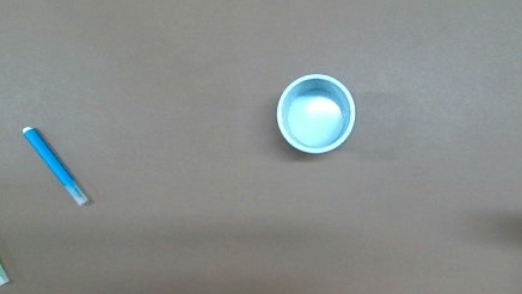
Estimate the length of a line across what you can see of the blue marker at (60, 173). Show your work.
Physical size ≈ 13.3 cm
Edges: (26, 127), (83, 203)
Size in pixels = √((83 − 26)² + (203 − 127)²) = 95 px
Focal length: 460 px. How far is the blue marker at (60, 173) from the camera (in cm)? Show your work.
Depth = focal length × physical size / size in pixels = 460 × 13.3 / 95 = 64.4 cm
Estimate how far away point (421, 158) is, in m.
0.63
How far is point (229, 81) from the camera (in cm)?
63.2
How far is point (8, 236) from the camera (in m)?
0.68
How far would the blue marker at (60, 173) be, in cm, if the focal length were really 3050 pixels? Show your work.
Depth = focal length × physical size / size in pixels = 3050 × 13.3 / 95 = 427.0 cm
